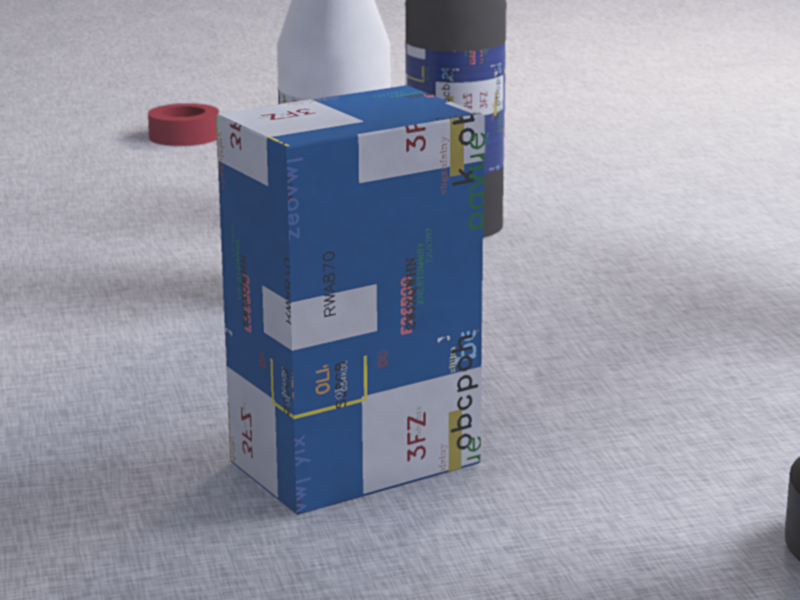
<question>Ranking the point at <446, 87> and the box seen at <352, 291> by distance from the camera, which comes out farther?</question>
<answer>the point at <446, 87></answer>
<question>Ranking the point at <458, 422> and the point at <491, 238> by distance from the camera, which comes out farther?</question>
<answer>the point at <491, 238></answer>
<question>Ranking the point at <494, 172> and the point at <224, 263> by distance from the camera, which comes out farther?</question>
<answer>the point at <494, 172></answer>
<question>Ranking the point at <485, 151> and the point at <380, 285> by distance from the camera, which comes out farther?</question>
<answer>the point at <485, 151></answer>
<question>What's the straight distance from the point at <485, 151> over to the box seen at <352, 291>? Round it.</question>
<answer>36 centimeters</answer>
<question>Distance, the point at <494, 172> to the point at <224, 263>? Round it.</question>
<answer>35 centimeters</answer>
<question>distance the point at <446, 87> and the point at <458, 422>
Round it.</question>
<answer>32 centimeters</answer>
